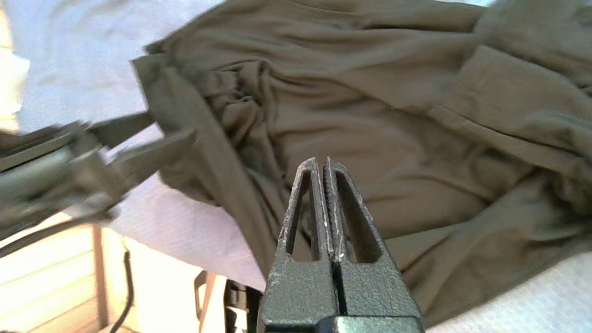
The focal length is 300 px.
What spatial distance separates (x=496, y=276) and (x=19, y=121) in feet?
2.39

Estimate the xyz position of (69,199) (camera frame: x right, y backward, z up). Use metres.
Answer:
(-0.180, -0.233, -0.024)

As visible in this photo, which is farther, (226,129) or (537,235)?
(226,129)

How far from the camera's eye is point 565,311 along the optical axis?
252 millimetres

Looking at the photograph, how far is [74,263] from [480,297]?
2.09 m

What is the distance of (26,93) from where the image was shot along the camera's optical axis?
503mm

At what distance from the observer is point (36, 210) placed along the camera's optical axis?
0.22 meters

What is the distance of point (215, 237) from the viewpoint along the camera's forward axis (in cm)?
37.7

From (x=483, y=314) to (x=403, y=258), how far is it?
0.09 metres

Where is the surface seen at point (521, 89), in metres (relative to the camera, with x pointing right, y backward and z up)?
(0.164, -0.215, 0.058)

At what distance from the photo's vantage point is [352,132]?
298 mm

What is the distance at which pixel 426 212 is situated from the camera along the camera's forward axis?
282mm

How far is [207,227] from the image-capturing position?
38.3 cm

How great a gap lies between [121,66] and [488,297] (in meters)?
0.53

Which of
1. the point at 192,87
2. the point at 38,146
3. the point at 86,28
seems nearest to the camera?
the point at 38,146

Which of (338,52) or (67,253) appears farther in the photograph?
(67,253)

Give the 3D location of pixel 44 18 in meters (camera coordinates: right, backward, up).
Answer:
(-0.408, -0.476, 0.242)

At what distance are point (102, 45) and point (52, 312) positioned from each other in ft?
6.18

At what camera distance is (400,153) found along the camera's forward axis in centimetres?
28.4

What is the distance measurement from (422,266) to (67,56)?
588mm

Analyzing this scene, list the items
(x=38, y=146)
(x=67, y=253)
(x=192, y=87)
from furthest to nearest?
(x=67, y=253) → (x=192, y=87) → (x=38, y=146)

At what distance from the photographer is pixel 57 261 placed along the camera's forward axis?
5.355 feet
